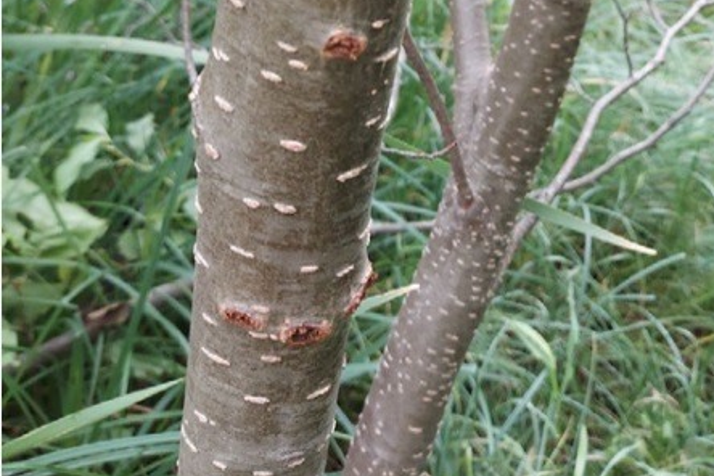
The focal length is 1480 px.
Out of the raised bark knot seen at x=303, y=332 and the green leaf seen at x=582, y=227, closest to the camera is the raised bark knot.
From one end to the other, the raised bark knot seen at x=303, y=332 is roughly 0.9 in.
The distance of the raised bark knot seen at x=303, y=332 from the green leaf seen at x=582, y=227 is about 8.0 in.
